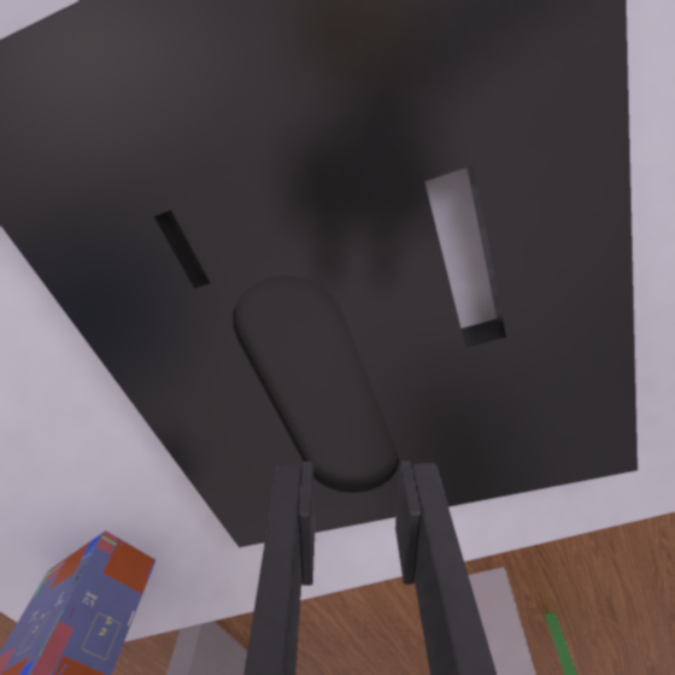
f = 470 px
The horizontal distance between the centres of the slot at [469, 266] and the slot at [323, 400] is 7.4 centimeters.
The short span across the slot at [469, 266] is 1.4 centimeters.
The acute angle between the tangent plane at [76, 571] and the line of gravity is 1°.
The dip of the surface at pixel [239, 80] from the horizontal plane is 0°.
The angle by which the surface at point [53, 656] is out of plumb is 0°.
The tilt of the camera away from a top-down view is 32°.
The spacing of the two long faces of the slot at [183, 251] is 0.6 centimeters.
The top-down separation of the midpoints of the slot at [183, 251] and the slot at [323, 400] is 7.5 centimeters.
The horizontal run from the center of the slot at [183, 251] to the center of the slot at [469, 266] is 9.2 centimeters.
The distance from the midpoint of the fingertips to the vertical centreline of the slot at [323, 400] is 3.0 centimeters.
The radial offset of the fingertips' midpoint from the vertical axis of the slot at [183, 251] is 6.5 centimeters.
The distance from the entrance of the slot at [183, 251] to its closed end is 0.6 centimeters.
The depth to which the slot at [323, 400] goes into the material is 0.4 centimeters.
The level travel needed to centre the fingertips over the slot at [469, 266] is 4.6 centimeters.
